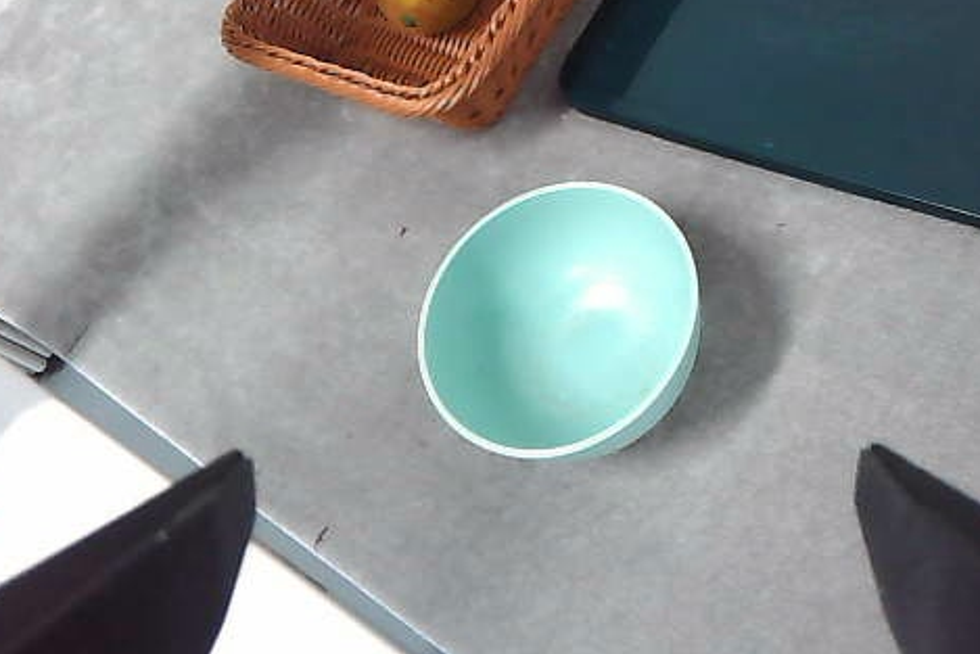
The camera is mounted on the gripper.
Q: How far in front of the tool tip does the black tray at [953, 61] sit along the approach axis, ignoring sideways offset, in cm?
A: 31.9
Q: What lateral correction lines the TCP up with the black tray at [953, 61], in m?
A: right: 0.177
